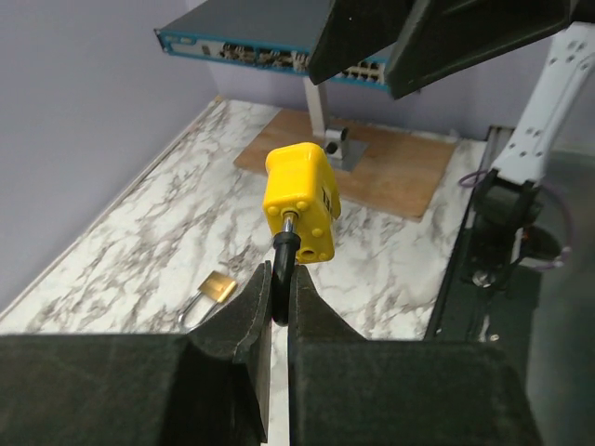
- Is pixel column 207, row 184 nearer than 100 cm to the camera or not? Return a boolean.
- true
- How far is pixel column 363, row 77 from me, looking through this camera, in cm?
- 47.3 cm
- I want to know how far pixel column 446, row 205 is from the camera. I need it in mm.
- 683 mm
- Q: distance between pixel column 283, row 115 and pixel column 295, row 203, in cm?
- 82.7 cm
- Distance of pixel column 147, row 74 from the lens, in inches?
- 33.4 in
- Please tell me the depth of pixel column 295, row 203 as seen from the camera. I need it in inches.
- 5.9 in
